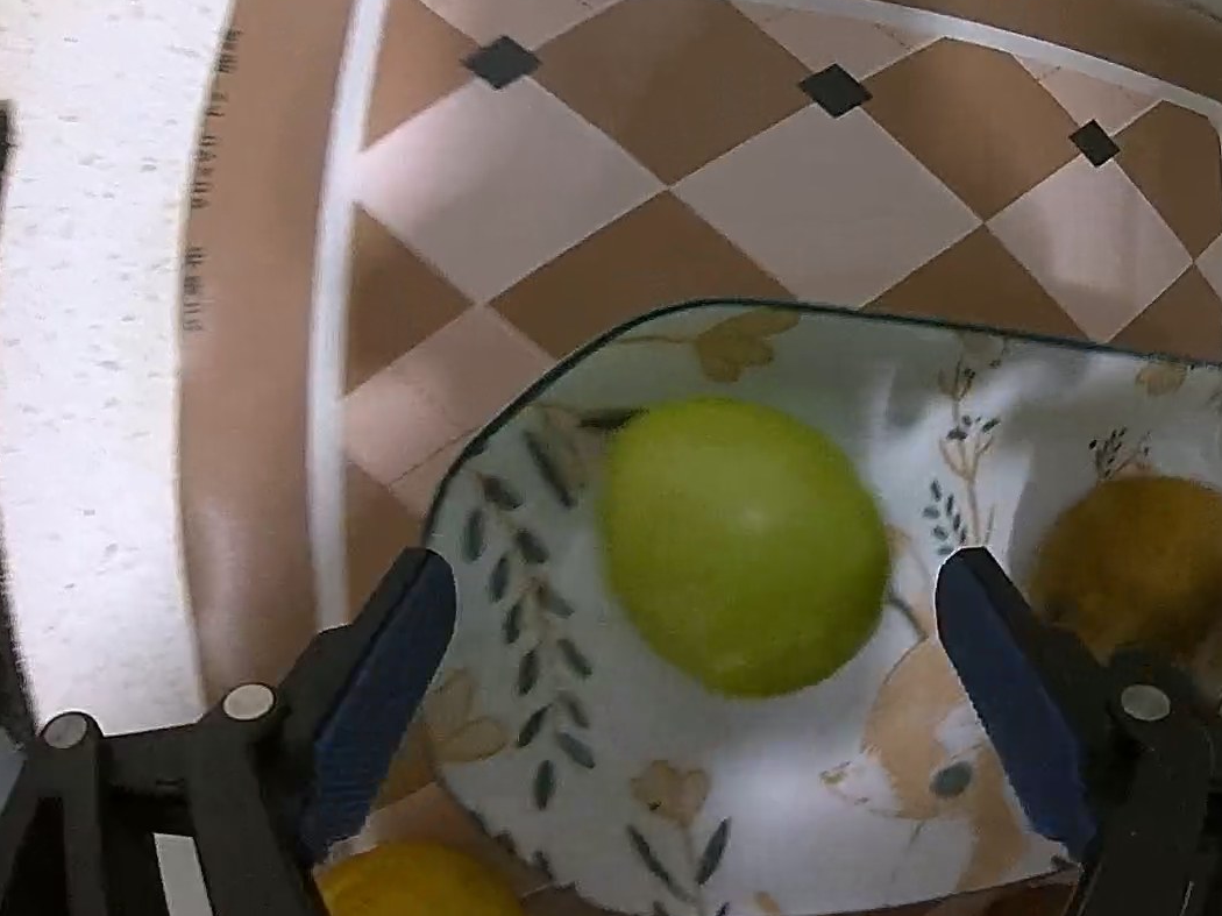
The estimated width of the green fruit at (743,547) is 2.0 inches.
The direct distance between the green fruit at (743,547) and the floral plate at (560,780) works out to 3.5 inches.
The direct distance between the checkered mat at (688,175) and the pear at (1153,565) works out to 5.4 inches.
